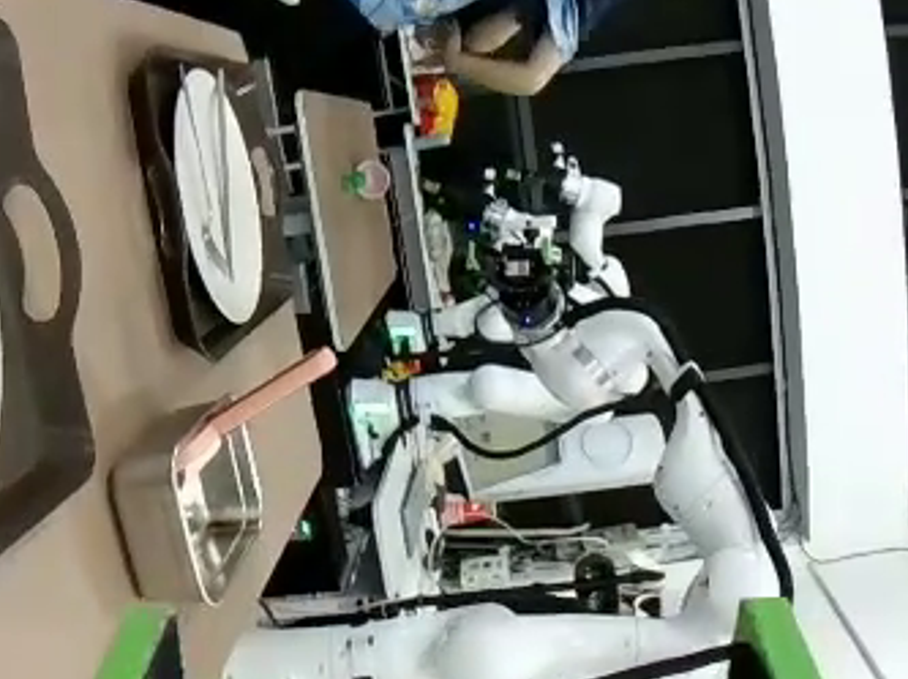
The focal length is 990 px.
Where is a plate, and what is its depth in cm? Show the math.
Position in the image: (214, 173)
Edge pixels: (197, 68), (239, 324)
Size in the image = √((239 − 197)² + (324 − 68)²) = 259 px
Actual size ≈ 25.8 cm
Depth = focal length × actual size ÷ size in the image = 990 × 25.8 ÷ 259 = 98.6 cm
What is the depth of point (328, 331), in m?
2.205
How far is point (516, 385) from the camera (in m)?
2.294
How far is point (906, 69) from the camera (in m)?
4.499
